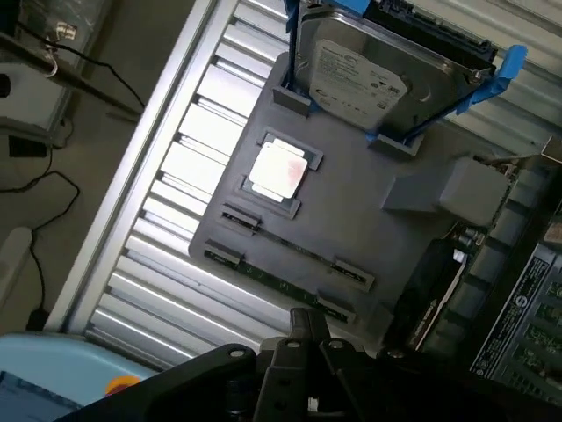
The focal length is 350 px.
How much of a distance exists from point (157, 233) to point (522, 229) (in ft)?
1.109

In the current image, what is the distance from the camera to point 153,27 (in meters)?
1.129

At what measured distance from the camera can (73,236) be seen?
1.198m

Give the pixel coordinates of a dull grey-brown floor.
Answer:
(96,167)

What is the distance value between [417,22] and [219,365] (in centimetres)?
17.0

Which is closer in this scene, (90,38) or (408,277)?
(408,277)

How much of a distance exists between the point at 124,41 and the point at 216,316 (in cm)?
114.1

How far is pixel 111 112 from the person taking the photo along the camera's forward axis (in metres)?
1.174

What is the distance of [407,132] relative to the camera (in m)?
0.267

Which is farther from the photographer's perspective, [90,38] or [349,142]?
[90,38]

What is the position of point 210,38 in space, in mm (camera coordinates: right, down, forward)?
(-65, -165, 320)

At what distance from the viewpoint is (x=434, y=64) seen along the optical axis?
0.549 ft

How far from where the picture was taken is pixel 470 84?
173mm

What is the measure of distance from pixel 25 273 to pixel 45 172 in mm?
366

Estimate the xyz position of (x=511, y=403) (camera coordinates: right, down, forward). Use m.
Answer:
(0.053, 0.043, 0.078)

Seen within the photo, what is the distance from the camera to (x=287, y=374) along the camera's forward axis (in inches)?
3.51

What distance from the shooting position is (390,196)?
30.4 centimetres

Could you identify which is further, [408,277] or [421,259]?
[408,277]
